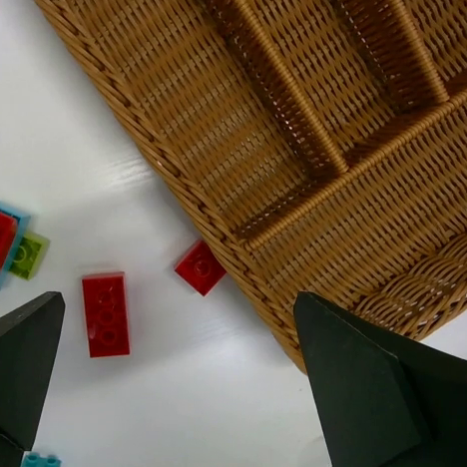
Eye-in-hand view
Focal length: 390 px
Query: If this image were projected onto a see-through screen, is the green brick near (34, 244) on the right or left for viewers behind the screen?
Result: right
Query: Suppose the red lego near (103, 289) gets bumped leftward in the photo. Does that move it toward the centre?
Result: no
